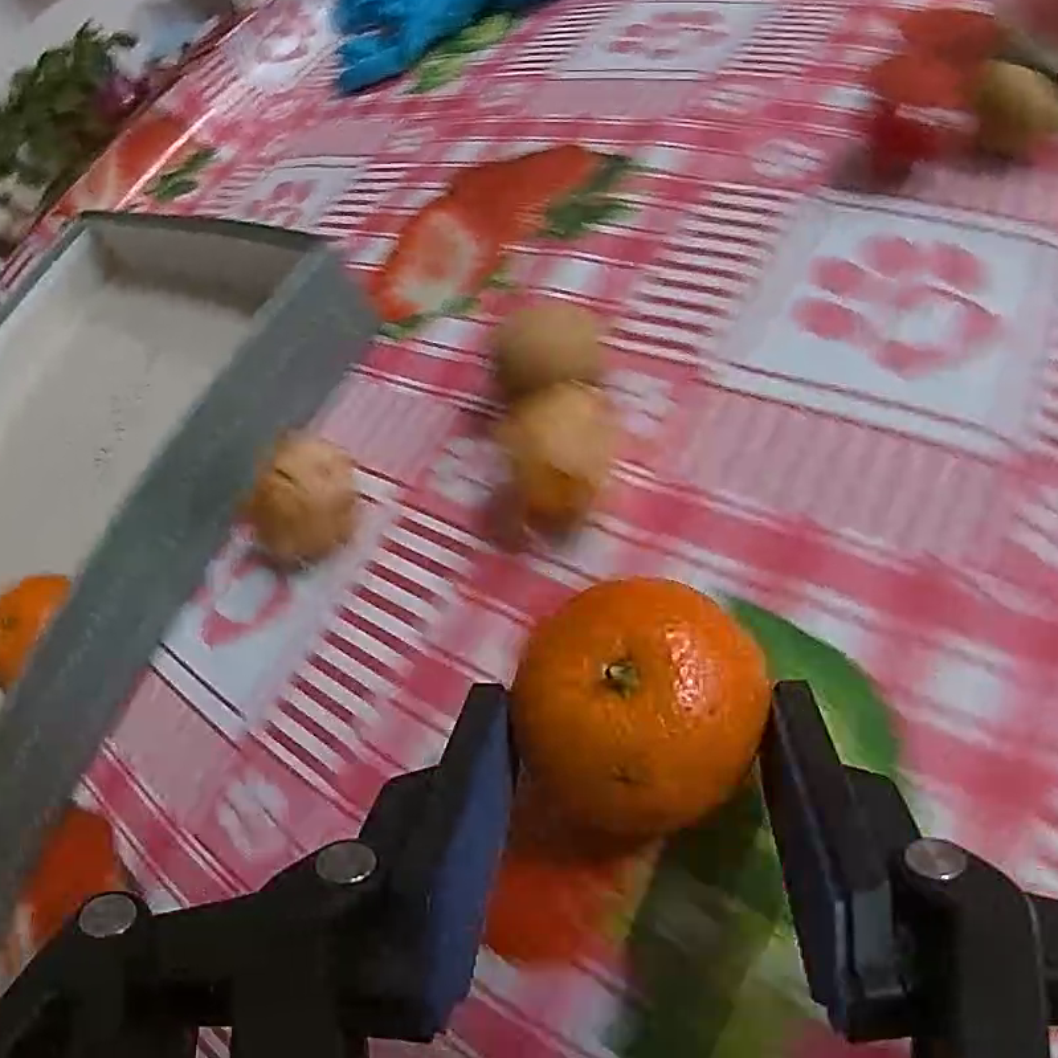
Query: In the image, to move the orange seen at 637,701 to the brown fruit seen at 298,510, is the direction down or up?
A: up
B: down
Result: A
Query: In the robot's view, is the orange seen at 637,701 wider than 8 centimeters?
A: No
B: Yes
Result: A
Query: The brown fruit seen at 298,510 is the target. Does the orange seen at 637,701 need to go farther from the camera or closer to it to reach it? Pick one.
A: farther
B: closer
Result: A
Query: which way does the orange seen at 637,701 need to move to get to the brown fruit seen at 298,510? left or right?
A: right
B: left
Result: B
